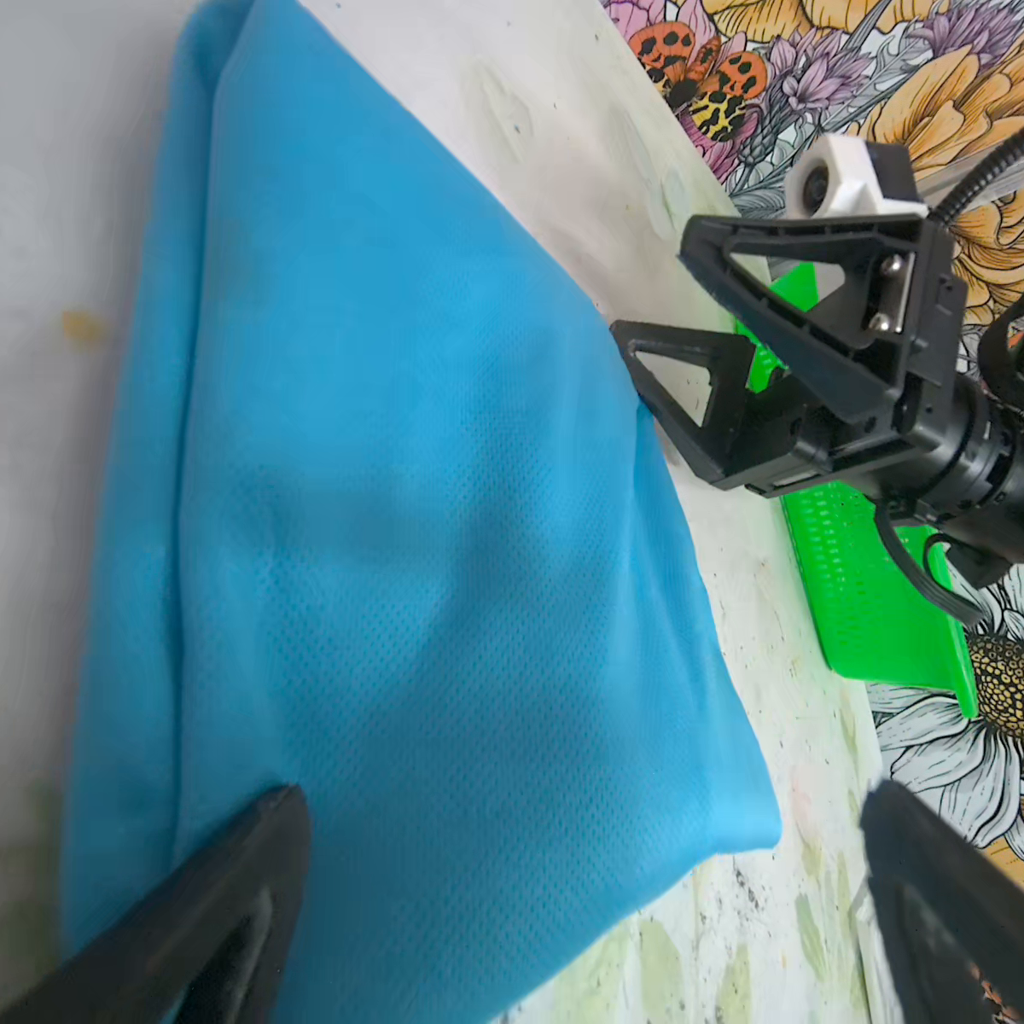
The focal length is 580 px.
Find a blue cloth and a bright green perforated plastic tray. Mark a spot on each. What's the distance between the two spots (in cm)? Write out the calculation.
Blue cloth: pixel (400, 609), depth ≈ 11.3 cm
Bright green perforated plastic tray: pixel (890, 637), depth ≈ 42.6 cm
Difference in the image plane ≈ 27.1 cm
Depth difference = 42.6 − 11.3 = 31.3 cm
Distance = √(difference in the image plane² + depth difference²) = √(27.1² + 31.3²) = 41.4 cm
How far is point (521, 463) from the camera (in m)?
0.141
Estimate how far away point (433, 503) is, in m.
0.125
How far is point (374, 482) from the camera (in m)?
0.117
